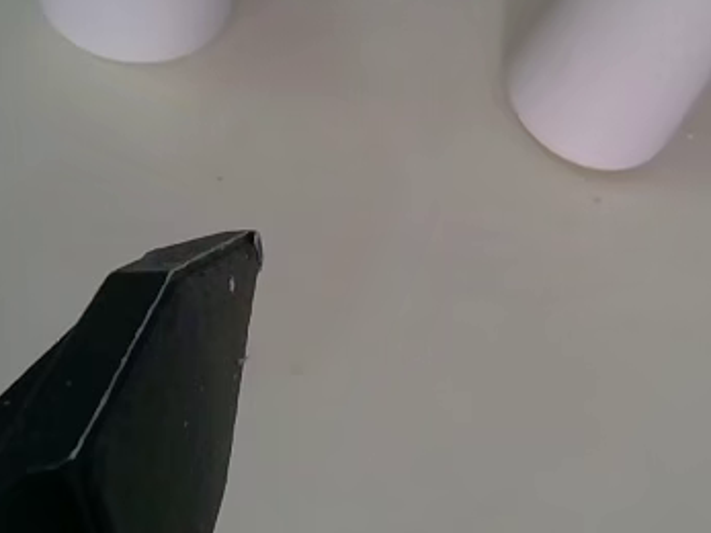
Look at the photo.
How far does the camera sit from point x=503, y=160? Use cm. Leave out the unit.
33.8
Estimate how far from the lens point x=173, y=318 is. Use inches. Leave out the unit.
3.0
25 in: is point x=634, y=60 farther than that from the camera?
no
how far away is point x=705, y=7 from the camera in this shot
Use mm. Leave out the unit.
260
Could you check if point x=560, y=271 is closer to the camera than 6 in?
no
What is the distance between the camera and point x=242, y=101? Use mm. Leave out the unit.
322
